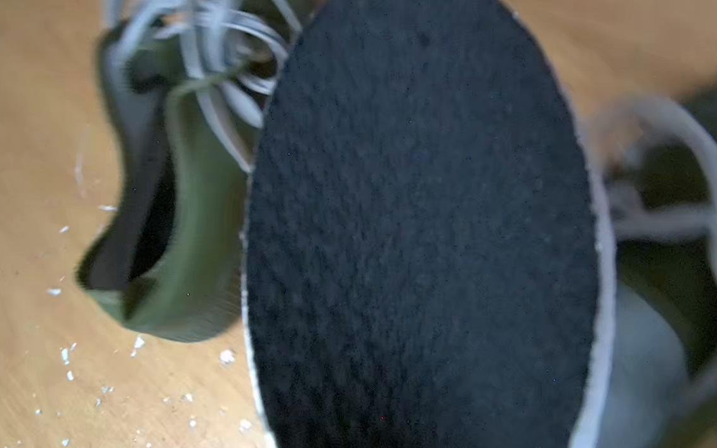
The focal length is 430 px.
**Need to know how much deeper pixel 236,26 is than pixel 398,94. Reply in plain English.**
Pixel 236,26 sits 157 mm further back.

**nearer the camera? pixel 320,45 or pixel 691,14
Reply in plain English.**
Should be pixel 320,45.

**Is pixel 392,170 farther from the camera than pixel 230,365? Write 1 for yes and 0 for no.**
0

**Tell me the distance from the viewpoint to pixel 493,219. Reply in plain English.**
65 mm.

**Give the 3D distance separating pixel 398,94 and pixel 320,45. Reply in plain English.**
I get 18 mm.

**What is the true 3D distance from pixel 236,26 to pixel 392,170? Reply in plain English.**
I get 191 mm.

